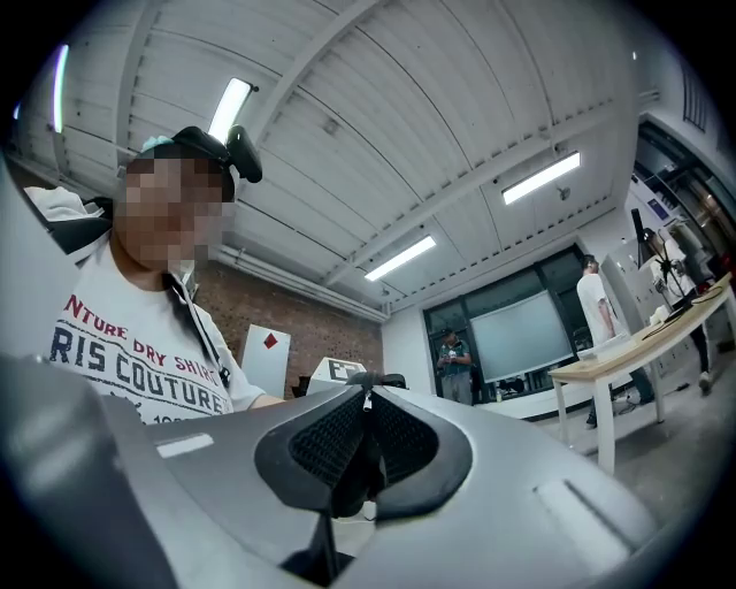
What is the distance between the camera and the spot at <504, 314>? About 295 cm.
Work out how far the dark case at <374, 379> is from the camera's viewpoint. About 13 cm.
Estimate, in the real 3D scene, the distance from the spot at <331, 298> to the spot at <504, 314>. About 362 cm.
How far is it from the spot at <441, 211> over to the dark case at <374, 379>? About 280 cm.
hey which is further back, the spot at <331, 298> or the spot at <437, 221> The spot at <331, 298>.
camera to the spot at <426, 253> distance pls About 313 cm.
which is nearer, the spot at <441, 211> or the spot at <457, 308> The spot at <441, 211>.
